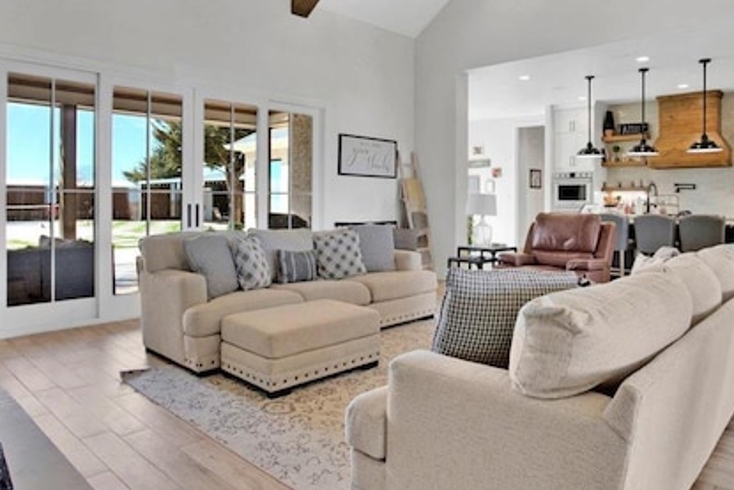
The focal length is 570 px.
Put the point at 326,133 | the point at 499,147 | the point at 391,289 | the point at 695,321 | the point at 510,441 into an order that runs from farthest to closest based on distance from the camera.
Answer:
1. the point at 499,147
2. the point at 326,133
3. the point at 391,289
4. the point at 695,321
5. the point at 510,441

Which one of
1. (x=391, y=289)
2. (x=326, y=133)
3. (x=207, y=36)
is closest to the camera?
(x=391, y=289)

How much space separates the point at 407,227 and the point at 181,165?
303 centimetres

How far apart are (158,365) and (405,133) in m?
4.71

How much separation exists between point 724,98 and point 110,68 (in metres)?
8.51

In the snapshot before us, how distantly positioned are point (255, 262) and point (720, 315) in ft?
9.68

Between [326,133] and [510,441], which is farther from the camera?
[326,133]

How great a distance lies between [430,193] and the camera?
745 centimetres

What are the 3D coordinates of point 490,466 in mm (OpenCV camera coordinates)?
(336, 592, 1557)

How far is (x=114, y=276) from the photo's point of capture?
5.15 meters

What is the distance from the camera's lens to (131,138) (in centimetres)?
518

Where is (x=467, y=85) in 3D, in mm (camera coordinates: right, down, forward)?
(1389, -2189, 7598)

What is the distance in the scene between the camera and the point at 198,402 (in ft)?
10.3

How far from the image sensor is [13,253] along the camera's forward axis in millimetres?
4649

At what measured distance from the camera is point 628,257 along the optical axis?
747cm

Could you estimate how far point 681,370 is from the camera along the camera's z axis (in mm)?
1587

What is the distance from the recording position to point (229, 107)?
582 centimetres

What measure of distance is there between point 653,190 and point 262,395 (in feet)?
26.9

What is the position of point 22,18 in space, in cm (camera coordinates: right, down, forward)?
(-268, -177, 447)

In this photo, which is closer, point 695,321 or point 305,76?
point 695,321

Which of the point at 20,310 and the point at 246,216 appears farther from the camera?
the point at 246,216

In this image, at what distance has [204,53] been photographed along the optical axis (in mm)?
5527

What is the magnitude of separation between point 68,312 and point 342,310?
2710 millimetres
